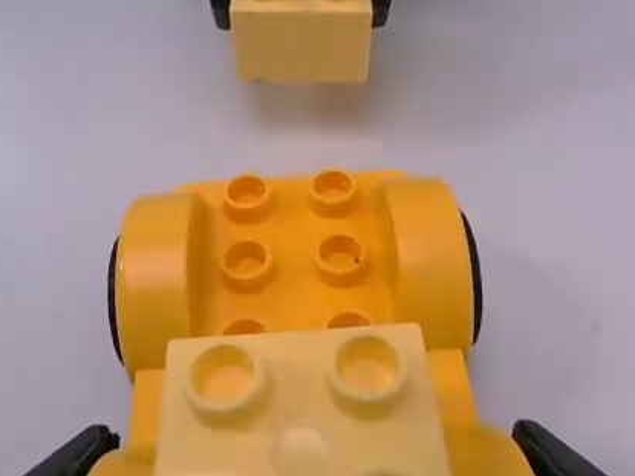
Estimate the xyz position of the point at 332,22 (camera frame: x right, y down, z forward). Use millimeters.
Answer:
(3, -48, 134)

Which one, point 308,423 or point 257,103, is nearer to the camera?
point 308,423

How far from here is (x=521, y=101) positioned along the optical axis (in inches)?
6.48

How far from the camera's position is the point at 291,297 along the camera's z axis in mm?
102

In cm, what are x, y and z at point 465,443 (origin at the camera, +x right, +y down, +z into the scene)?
(1.9, 2.7, 7.8)

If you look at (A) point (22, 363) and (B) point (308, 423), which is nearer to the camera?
(B) point (308, 423)

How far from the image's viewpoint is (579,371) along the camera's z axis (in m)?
0.113

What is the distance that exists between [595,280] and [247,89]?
0.106 meters

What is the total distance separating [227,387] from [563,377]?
0.228 feet

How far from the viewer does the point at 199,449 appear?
0.067m

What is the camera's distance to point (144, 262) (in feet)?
0.311

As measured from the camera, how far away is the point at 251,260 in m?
0.108

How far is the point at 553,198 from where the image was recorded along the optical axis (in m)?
0.141

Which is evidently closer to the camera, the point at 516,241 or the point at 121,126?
the point at 516,241

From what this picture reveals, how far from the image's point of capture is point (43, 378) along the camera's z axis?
0.385ft

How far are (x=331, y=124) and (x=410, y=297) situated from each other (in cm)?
7.9

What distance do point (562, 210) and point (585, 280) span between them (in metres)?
0.020
